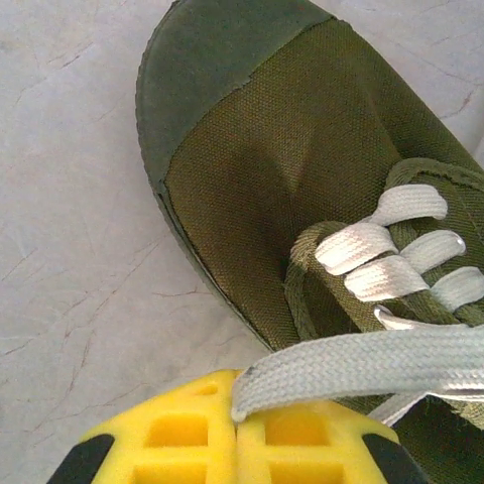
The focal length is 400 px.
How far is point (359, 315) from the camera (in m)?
0.118
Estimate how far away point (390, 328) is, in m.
0.112
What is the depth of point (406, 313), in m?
0.105
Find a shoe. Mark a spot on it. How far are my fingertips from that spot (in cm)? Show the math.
Where the fingertips would meet: pixel (237, 393), depth ≈ 9.3 cm
Shoe: pixel (281, 130), depth ≈ 13.0 cm
Ahead = object depth - fingertip depth = 13.0 - 9.3 = 3.7 cm
Right of the fingertips ≈ 1.5 cm
Down from the fingertips ≈ -7.2 cm
Total distance = √(ahead² + right² + down²) = √(3.7² + 1.5² + (-7.2)²) = 8.2 cm
